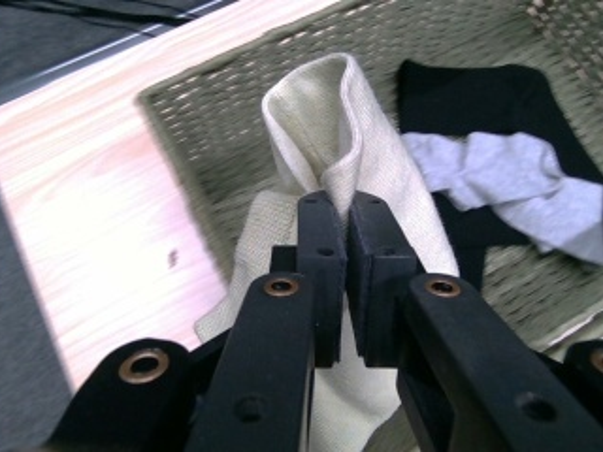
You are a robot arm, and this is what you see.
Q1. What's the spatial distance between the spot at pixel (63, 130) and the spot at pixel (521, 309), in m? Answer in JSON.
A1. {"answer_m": 0.438}

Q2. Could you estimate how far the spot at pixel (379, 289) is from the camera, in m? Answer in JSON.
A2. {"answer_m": 0.082}

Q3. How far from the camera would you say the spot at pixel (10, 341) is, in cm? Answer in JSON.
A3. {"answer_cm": 93.8}

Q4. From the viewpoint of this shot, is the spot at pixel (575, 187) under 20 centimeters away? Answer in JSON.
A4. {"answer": false}

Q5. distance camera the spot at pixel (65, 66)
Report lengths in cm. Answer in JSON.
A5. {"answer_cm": 119.8}

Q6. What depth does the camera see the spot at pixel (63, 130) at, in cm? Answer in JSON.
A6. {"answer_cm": 39.0}

